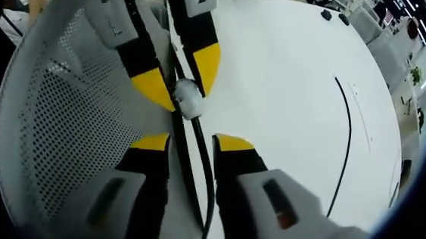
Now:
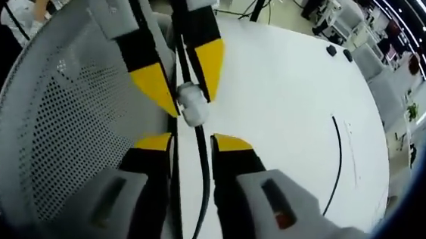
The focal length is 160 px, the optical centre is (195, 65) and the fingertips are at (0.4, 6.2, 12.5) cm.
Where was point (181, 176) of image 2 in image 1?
[191, 153]
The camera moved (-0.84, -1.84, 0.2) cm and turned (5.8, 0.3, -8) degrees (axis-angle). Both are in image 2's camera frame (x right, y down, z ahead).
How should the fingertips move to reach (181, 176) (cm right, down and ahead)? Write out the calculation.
Match in image 1: (191, 153)
Lens distortion: too large to triangulate
Depth ≈ 21.5 cm
Right of the camera ≈ -2.1 cm
Down from the camera ≈ 18.2 cm
From the fingertips = (right, down, depth) − fingertips = (-2.1, 18.2, 21.5) − (0.4, 6.2, 12.5) = (-2.5, 12.0, 9.0) cm
Is that point where the fingertips would close? no
